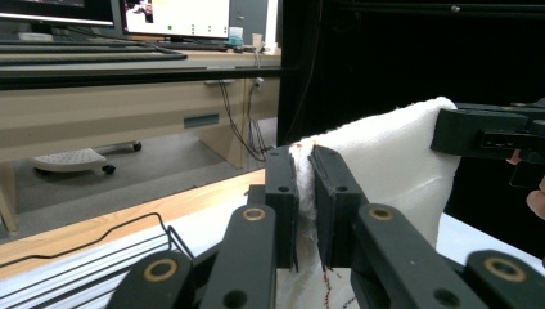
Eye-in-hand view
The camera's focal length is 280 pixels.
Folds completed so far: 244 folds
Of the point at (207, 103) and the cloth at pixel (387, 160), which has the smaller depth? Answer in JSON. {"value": "cloth at pixel (387, 160)"}
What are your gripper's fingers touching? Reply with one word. Cloth
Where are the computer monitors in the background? On the desk
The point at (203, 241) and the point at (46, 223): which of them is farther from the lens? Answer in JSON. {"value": "point at (46, 223)"}
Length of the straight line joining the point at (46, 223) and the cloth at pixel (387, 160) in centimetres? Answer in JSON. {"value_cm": 158.4}
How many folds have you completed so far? 244 folds
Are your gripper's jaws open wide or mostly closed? My gripper's jaws are mostly closed.
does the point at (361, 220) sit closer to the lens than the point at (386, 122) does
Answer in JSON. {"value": true}
